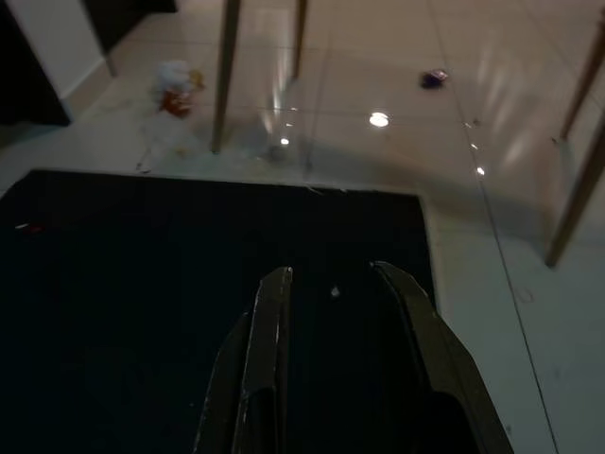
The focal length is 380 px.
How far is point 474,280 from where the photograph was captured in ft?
3.092

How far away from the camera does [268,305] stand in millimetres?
85

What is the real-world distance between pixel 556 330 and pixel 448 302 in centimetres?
24.0

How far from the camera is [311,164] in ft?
3.995

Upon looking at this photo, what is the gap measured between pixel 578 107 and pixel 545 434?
0.997 m

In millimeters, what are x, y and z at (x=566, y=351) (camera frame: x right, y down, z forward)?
(577, 281, 840)

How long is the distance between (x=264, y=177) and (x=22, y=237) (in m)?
0.663

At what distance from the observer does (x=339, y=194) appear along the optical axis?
1.126 m

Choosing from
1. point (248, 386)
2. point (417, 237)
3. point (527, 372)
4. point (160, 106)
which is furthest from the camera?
point (160, 106)

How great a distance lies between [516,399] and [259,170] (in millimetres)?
874

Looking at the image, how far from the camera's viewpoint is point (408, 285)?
0.091 m

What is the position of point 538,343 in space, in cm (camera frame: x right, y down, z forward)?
(52.0, 26.8, 84.9)

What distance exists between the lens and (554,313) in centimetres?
89.3

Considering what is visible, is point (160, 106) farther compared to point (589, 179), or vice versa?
point (160, 106)

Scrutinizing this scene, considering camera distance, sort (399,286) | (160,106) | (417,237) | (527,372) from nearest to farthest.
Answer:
1. (399,286)
2. (527,372)
3. (417,237)
4. (160,106)

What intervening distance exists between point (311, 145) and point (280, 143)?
0.104 meters

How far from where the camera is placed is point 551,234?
3.420ft

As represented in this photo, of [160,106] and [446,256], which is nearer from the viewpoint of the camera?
[446,256]

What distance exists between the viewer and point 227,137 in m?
1.303

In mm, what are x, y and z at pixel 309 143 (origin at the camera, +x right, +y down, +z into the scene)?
(23, -265, 1288)

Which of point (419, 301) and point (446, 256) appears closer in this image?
point (419, 301)

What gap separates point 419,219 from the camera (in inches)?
42.00

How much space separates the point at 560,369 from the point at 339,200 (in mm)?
649
